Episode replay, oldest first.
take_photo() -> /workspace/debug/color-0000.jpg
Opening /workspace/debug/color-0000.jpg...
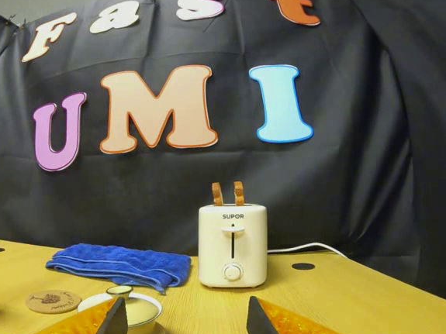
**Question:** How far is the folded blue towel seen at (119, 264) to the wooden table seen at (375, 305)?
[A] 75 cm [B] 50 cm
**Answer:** B

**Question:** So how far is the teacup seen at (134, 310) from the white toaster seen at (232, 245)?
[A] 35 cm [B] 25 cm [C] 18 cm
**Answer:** B

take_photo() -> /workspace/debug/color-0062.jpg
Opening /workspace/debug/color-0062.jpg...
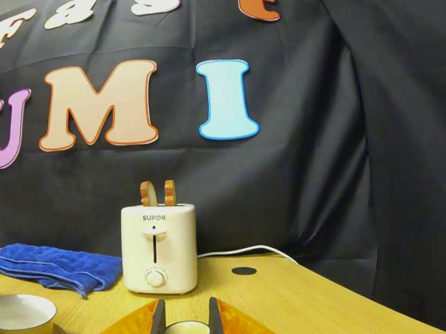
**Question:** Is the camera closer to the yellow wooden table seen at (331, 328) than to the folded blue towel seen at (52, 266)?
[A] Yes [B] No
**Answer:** A

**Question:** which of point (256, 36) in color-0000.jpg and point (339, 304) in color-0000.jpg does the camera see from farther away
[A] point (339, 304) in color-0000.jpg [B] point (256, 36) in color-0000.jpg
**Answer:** B

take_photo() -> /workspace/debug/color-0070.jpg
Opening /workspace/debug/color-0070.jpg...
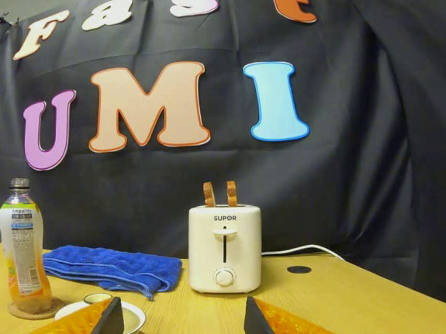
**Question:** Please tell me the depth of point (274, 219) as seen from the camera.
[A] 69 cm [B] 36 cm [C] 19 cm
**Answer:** A

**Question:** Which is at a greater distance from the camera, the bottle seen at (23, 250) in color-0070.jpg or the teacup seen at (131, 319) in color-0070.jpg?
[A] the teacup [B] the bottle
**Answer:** B

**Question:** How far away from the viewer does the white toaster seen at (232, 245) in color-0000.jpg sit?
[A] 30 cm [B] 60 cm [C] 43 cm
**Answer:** C

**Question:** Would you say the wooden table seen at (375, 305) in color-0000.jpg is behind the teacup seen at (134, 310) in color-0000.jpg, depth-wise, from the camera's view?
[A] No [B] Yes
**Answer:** B

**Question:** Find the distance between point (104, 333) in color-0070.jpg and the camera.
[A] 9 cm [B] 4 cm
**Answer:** A

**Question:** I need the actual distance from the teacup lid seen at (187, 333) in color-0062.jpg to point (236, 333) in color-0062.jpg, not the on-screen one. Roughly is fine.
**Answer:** 3 cm

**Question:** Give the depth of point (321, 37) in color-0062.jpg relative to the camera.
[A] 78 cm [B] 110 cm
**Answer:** A

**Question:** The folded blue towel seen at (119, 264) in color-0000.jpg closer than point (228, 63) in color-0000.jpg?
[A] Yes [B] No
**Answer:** A

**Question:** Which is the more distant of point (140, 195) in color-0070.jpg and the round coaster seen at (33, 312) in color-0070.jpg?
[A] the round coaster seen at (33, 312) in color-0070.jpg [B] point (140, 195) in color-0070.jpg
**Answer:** B

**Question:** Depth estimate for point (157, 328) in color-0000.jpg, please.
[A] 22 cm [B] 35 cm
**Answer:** A

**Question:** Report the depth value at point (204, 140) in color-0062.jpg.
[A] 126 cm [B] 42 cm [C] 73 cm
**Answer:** C

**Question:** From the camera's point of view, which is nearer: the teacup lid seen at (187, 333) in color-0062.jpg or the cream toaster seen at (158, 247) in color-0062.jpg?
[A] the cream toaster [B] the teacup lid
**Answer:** B

